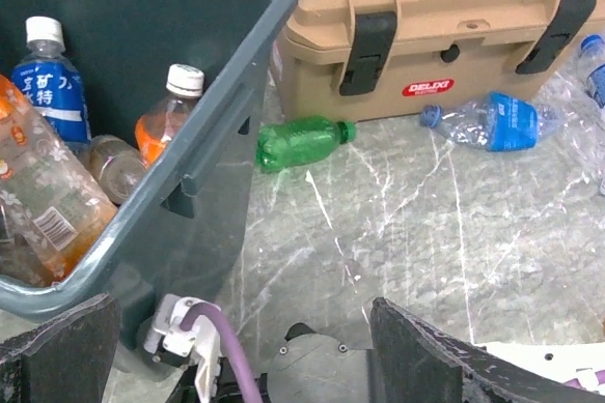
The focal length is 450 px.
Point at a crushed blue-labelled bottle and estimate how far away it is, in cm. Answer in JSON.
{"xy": [497, 123], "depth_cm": 65.9}
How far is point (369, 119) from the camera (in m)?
0.682
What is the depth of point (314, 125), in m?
0.622
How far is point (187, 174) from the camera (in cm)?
23.5
